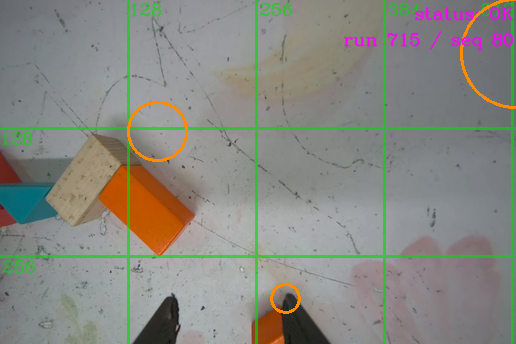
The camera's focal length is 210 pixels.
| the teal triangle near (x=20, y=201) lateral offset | 0.154 m to the left |
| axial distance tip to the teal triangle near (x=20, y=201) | 0.073 m |
